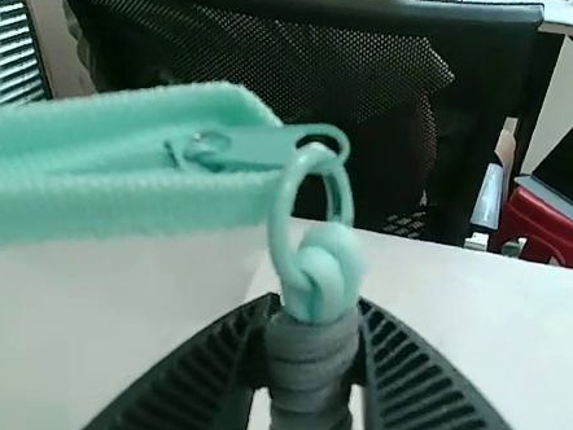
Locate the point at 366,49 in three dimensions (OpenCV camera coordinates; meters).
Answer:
(0.071, -0.146, 0.517)

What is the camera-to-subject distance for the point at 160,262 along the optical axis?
42.2 centimetres

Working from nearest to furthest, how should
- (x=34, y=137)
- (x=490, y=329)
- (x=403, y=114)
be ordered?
(x=34, y=137)
(x=490, y=329)
(x=403, y=114)

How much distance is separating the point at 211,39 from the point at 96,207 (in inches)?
19.74

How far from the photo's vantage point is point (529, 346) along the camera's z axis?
381 mm

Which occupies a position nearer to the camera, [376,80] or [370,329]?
[370,329]

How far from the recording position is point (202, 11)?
0.551 metres

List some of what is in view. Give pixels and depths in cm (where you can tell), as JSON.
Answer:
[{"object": "metal slider", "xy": [204, 150], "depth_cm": 10.6}, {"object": "black mesh chair", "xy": [291, 38]}]

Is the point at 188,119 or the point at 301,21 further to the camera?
the point at 301,21

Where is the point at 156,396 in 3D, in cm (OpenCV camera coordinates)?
(-2.2, 3.1, 10.1)

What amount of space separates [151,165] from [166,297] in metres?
0.296

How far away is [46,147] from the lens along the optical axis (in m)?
0.099

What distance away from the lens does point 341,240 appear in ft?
0.391

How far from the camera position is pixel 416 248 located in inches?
18.55

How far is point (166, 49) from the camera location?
604mm

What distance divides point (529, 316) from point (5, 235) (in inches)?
15.29

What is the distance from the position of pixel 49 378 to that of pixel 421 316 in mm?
233

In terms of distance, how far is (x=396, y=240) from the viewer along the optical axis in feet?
1.567
